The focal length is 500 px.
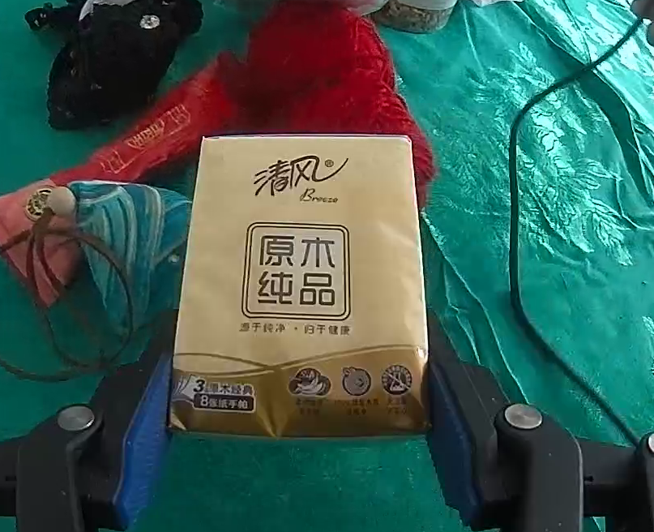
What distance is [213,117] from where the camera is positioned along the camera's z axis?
195 mm

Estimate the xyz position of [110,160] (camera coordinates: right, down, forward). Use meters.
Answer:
(-0.079, -0.037, 0.169)

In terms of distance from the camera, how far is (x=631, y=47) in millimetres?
422

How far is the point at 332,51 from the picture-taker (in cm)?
18.5

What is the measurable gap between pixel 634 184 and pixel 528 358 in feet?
0.573

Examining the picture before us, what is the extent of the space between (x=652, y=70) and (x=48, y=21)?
21.06 inches

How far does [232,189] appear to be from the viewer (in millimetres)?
115

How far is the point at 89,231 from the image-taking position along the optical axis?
5.63 inches

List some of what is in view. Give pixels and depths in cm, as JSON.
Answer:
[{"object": "red yarn skein", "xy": [331, 58], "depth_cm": 18.4}, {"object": "red packet", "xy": [152, 139], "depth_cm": 17.8}, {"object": "green tablecloth", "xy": [574, 204], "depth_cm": 25.7}, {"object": "gold tissue pack", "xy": [302, 285], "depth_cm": 10.6}]

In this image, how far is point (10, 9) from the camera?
0.234 meters

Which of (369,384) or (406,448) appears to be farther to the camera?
(406,448)

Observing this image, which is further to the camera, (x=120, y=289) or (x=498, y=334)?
(x=498, y=334)

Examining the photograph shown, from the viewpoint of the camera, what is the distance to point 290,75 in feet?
0.629

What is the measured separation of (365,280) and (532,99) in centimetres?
26.1

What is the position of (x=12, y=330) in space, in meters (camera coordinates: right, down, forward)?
(-0.110, 0.027, 0.152)

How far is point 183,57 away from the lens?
9.58 inches

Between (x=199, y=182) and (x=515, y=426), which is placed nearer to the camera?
(x=515, y=426)

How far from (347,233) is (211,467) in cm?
9.2
